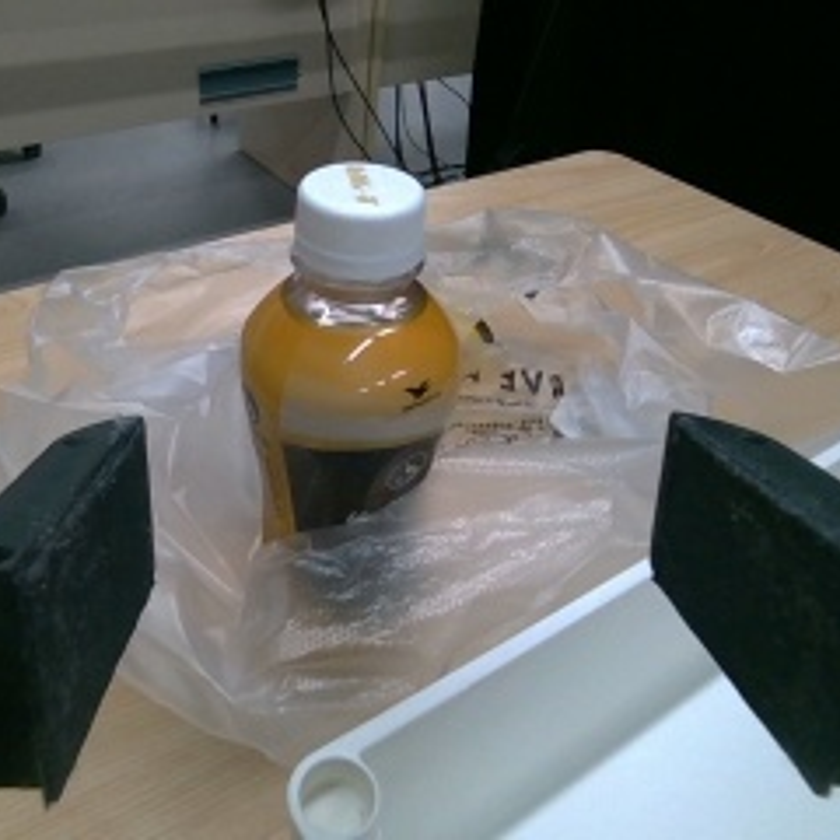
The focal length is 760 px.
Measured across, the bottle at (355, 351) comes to 53mm.
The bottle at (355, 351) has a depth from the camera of 179mm.
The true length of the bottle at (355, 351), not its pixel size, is 85mm.
